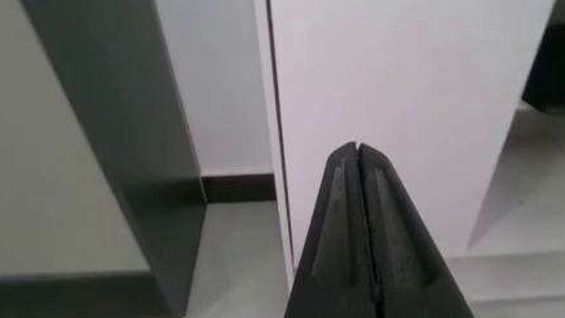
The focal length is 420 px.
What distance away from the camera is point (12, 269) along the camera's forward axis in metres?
0.62

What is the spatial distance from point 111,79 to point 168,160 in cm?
20.4

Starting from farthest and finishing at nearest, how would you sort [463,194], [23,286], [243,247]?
[243,247] → [23,286] → [463,194]

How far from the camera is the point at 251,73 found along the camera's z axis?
0.72 m

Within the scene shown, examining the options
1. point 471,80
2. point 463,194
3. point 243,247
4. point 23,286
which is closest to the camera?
point 471,80

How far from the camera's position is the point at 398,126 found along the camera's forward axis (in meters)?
0.45

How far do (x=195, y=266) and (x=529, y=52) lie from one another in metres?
0.64

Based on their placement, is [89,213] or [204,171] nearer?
[89,213]

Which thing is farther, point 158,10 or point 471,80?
point 158,10

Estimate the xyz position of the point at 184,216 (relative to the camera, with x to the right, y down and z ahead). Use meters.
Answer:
(-0.167, 0.098, 0.751)

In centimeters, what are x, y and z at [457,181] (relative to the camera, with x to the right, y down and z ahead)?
(20.8, 2.7, 49.9)

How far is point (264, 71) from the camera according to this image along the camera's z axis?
404 millimetres

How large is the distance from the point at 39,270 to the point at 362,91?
0.51 m

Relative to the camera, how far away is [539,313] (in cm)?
67.6

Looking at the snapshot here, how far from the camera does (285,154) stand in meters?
0.47

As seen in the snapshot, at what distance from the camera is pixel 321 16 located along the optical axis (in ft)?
1.21

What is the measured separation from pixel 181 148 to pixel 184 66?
5.27 inches

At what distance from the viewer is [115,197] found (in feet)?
1.71

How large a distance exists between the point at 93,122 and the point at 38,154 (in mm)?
72

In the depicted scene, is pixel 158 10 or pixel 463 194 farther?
pixel 158 10

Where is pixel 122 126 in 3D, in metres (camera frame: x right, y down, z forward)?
(-0.186, -0.038, 0.525)

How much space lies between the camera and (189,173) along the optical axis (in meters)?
0.79

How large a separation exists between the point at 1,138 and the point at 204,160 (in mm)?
404
